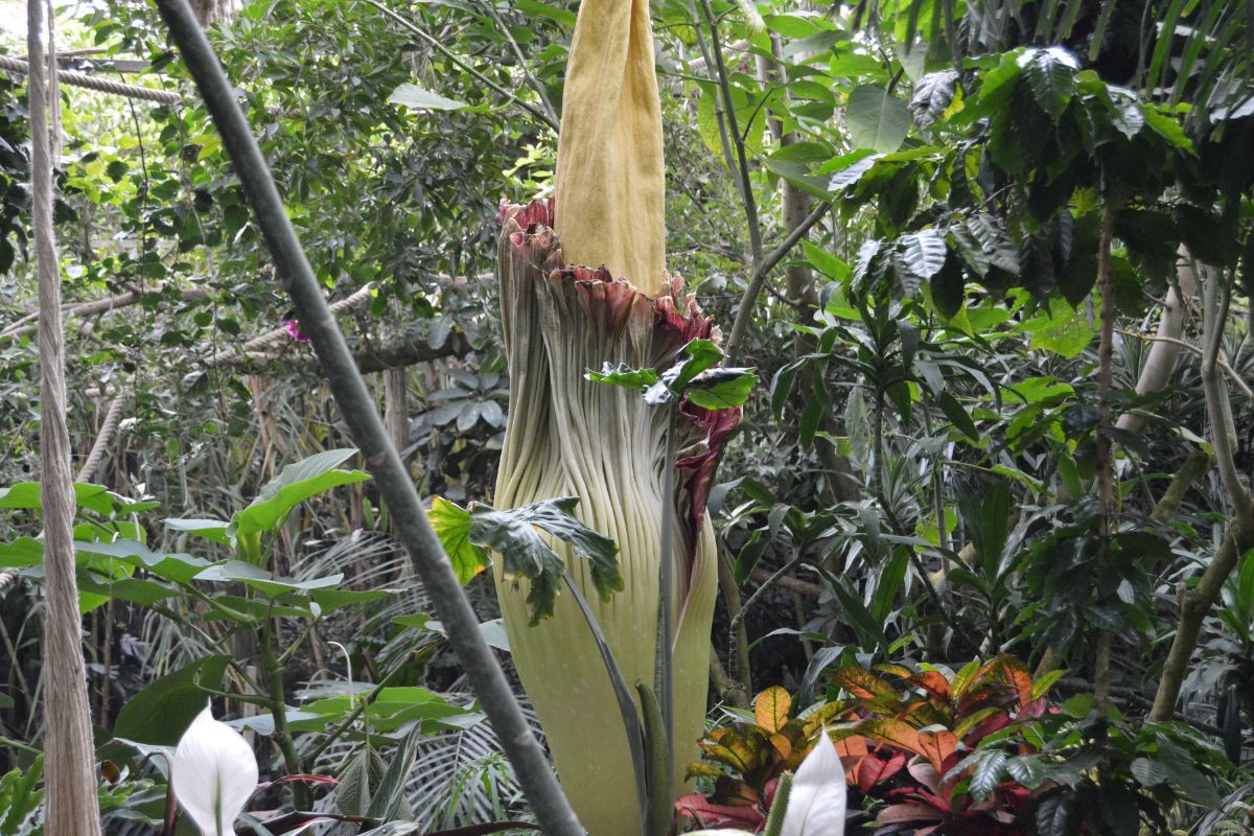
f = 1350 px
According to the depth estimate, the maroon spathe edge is 1.89 m from the camera.
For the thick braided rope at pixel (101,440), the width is 0.05 m.
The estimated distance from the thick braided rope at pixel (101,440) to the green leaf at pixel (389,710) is 1.66 m.
